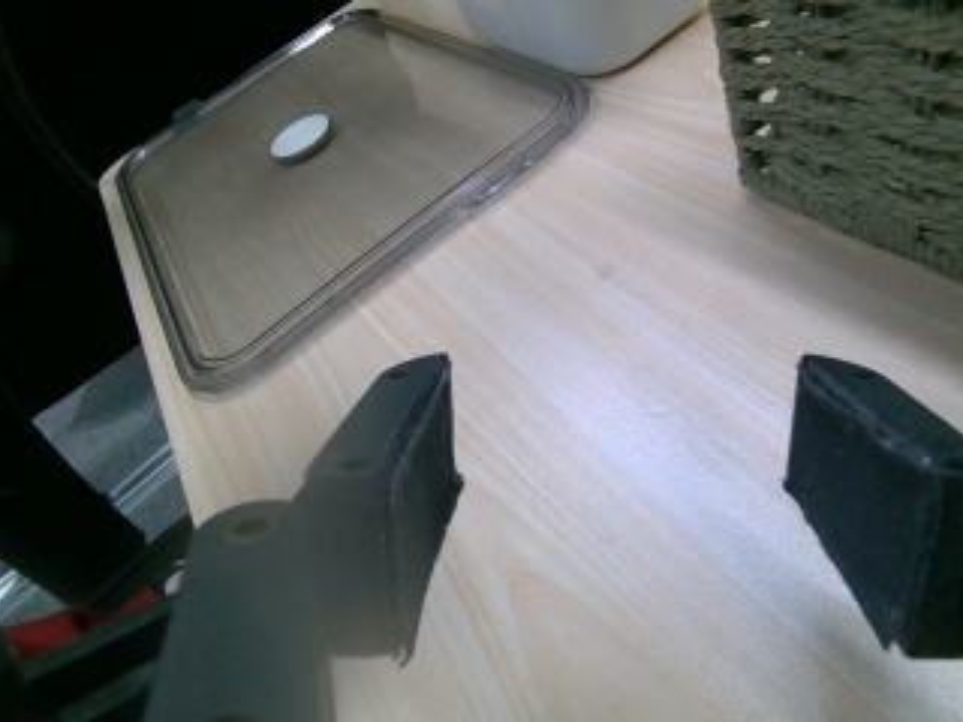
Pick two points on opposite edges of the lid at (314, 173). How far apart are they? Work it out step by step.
Actual size ≈ 20.4 cm
Endpoints: (154, 296), (479, 47)
Size in pixels = √((479 − 154)² + (296 − 47)²) = 409 px
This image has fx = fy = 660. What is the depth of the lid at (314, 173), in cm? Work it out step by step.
Distance = focal length × actual size ÷ size in pixels = 660 × 20.4 ÷ 409 = 32.9 cm
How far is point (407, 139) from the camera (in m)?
0.31
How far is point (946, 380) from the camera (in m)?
0.15
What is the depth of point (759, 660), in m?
0.13
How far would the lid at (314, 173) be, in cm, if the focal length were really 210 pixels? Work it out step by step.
Distance = focal length × actual size ÷ size in pixels = 210 × 20.4 ÷ 409 = 10.5 cm
